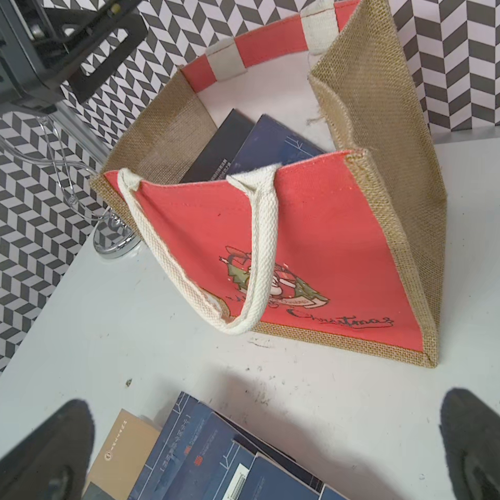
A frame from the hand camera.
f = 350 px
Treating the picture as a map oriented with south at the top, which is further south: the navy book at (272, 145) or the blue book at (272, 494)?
the navy book

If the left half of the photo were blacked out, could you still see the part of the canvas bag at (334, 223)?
yes

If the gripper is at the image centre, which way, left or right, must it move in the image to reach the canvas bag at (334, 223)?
right

